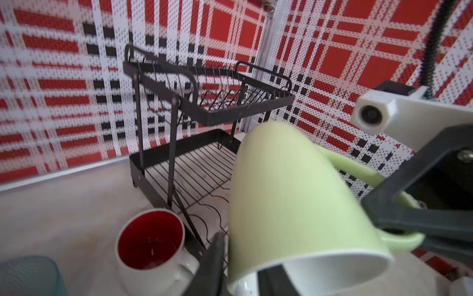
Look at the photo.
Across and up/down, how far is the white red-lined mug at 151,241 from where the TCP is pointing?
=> Left: 14.6cm, down: 16.8cm
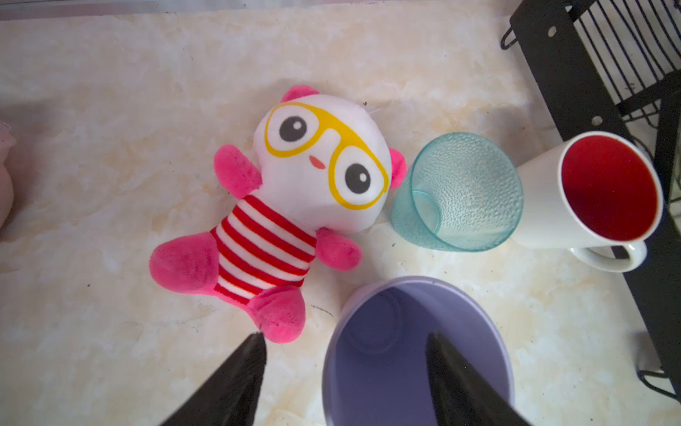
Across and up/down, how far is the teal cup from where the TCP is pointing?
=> Right: 10.5cm, up: 0.4cm
